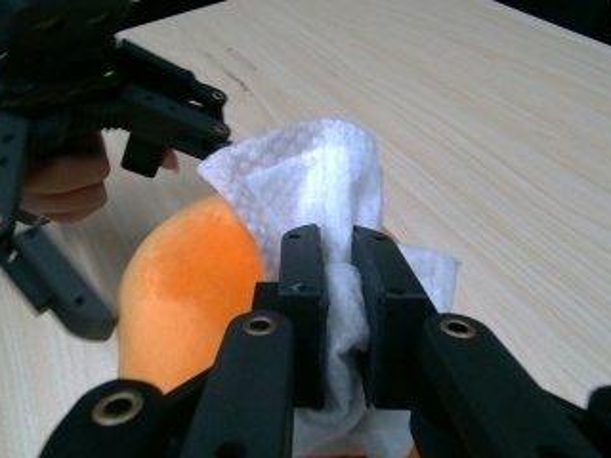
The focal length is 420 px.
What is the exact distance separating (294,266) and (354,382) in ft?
0.087

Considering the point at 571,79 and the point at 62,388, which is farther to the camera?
the point at 571,79

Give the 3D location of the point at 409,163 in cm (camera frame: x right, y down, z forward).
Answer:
(7.7, -4.9, 31.2)

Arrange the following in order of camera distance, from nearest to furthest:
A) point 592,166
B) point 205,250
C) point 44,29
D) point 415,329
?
1. point 415,329
2. point 205,250
3. point 44,29
4. point 592,166

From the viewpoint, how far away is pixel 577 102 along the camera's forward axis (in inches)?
14.16

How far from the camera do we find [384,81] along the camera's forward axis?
1.265 feet

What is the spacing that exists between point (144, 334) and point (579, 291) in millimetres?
236

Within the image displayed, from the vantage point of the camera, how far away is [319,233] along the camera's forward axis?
0.330 feet

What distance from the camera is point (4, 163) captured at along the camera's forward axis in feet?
0.448

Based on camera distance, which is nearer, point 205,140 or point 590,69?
point 205,140

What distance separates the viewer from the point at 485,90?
1.226 ft

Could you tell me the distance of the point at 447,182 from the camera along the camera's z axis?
0.298 meters

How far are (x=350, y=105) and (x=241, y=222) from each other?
26.5 centimetres

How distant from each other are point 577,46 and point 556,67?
0.054m

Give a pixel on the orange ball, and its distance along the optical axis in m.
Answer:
(184,287), 0.113 m

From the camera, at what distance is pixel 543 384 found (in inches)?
8.06

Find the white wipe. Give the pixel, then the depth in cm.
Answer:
[317, 191], 12.1 cm

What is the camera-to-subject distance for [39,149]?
0.518 feet

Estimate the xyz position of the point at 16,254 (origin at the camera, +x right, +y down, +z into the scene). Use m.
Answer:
(-0.094, 0.008, 0.130)
